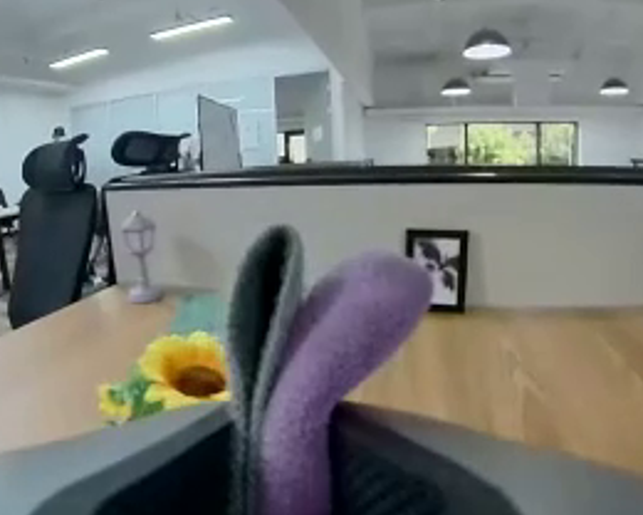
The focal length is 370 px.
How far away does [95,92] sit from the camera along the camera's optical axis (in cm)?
512.6

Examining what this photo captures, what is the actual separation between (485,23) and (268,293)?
615.1 cm

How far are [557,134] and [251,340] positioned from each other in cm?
662.6

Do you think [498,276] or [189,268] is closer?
[498,276]

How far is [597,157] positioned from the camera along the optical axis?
5.192m

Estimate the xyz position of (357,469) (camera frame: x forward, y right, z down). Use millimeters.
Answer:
(88, 10, 53)

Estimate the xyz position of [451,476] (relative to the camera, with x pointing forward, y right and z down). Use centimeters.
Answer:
(6.7, 2.6, 4.3)

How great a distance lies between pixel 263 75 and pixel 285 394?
214.67 inches

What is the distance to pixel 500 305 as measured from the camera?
69.0 cm

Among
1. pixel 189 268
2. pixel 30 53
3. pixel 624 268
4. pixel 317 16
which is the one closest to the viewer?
pixel 624 268

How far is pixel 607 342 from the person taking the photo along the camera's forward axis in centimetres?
52.5

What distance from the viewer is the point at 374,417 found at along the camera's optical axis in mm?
97

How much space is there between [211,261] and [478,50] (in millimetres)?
3849

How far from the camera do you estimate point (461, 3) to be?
4220 mm

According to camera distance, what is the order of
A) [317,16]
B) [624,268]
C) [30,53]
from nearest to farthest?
[624,268] < [317,16] < [30,53]

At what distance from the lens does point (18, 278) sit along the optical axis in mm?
980

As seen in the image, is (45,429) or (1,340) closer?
(45,429)

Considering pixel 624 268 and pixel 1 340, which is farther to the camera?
pixel 624 268

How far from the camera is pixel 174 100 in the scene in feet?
16.417

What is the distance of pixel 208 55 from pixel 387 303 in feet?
19.215

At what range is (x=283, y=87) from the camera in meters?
4.985

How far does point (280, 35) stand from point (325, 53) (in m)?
1.670

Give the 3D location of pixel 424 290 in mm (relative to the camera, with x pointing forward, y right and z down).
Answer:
(108, 30, 10)
